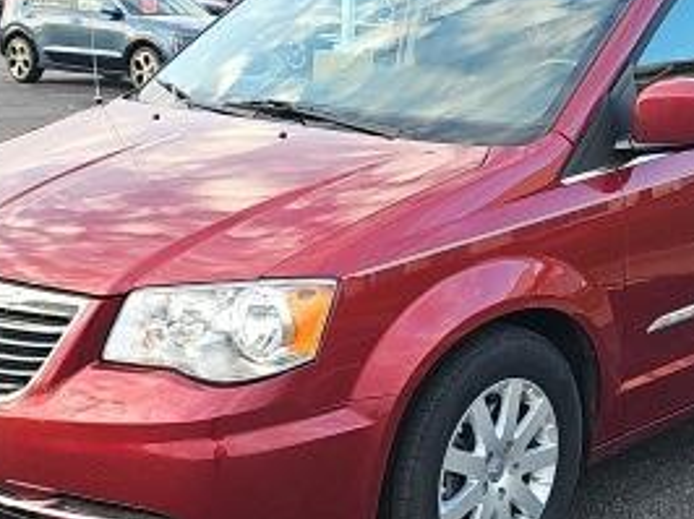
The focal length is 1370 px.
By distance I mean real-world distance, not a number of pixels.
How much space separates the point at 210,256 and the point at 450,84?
118 cm

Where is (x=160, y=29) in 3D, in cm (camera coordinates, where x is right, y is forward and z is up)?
(-254, 1952, 315)

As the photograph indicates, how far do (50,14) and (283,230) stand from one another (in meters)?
17.8

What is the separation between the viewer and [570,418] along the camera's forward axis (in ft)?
12.2

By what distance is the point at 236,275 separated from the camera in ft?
10.4

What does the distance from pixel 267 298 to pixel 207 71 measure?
186cm

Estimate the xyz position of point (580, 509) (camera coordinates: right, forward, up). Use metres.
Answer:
(0.73, 4.22, -0.79)

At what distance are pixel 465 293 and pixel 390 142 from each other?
25.5 inches

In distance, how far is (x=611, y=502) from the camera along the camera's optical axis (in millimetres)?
4283

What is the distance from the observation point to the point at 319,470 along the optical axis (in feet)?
10.3

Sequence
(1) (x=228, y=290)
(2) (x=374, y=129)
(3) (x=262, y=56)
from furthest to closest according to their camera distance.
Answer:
(3) (x=262, y=56) > (2) (x=374, y=129) > (1) (x=228, y=290)

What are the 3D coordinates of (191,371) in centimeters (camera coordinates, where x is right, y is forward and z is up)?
(-34, 312, -25)

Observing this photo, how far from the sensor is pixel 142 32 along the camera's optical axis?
63.8 ft

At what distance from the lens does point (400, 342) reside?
3241mm

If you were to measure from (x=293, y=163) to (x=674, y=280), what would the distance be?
1186 mm

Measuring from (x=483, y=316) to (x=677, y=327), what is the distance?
0.93m

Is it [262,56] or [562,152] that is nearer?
[562,152]

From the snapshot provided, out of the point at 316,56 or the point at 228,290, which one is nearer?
the point at 228,290

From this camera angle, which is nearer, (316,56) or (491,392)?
(491,392)

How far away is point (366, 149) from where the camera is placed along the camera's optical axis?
12.4ft

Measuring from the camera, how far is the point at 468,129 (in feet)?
12.6

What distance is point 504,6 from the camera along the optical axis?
169 inches

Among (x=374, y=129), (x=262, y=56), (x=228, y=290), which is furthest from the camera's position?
(x=262, y=56)
